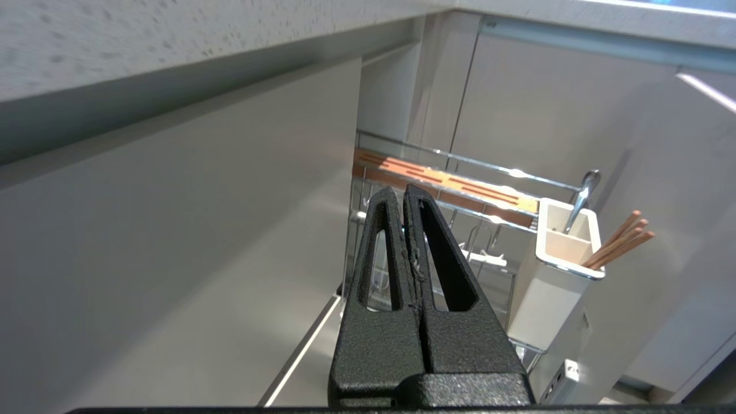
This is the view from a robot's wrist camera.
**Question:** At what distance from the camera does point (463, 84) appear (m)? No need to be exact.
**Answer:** 0.70

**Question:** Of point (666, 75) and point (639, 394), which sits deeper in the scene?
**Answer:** point (639, 394)

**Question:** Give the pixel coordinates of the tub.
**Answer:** (552, 287)

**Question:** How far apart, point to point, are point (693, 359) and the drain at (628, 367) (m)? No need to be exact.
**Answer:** not in the image

